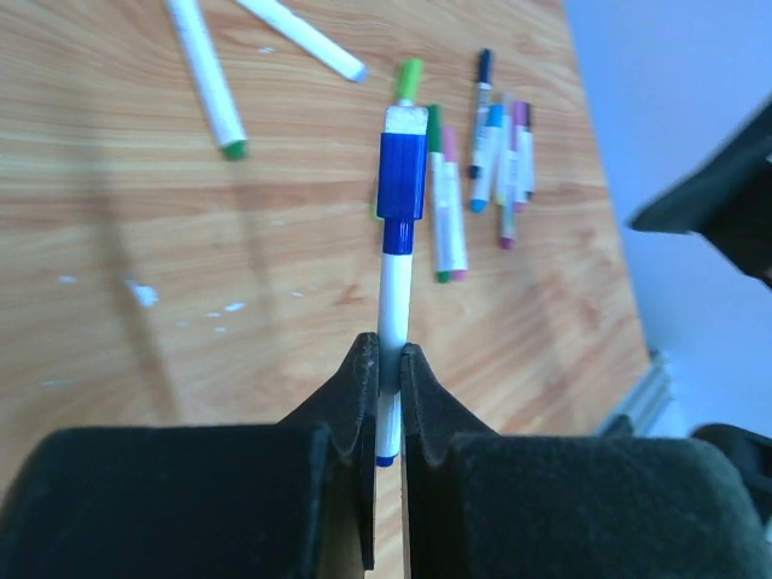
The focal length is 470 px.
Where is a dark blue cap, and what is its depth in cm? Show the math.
Location: (403, 151)
Edges: (397, 254), (404, 135)
Apparent size = √((404 − 397)² + (254 − 135)²) = 119 px
Actual size ≈ 3.2 cm
Depth = focal length × actual size ÷ apparent size = 470 × 3.2 ÷ 119 = 12.6 cm
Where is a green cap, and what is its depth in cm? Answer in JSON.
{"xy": [411, 69], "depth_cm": 35.2}
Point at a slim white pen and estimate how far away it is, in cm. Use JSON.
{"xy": [208, 72], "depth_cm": 23.1}
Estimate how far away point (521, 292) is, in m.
0.434
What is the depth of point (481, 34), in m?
0.460
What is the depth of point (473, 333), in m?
0.370
